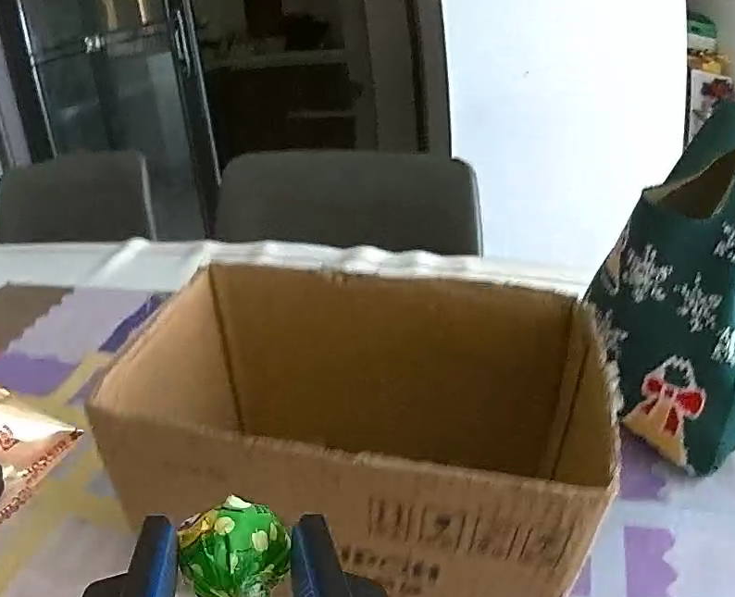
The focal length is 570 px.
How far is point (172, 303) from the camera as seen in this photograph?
31.1cm

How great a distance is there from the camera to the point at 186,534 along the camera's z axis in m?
0.109

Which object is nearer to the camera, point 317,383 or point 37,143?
point 317,383

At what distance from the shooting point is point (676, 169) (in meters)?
0.381

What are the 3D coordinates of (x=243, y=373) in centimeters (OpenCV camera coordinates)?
(-8.6, 5.2, 38.7)

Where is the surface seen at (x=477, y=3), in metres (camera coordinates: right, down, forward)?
(0.290, -0.693, 1.207)

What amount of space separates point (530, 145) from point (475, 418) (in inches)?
45.08

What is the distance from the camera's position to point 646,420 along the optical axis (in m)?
0.382

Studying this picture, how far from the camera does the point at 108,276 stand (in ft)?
2.357

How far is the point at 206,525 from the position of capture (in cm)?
10.9

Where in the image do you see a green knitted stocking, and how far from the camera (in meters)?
[705,316], 0.343 meters

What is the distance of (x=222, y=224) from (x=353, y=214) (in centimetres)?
19.2

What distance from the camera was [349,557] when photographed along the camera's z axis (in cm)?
23.3

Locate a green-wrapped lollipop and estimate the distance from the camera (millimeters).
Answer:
(231, 546), 105 millimeters

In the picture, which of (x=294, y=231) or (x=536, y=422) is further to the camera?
(x=294, y=231)

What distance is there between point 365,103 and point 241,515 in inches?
65.29

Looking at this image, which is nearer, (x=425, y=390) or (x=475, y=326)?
(x=475, y=326)

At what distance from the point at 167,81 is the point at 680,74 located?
56.98 inches

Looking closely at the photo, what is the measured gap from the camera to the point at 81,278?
0.718 meters
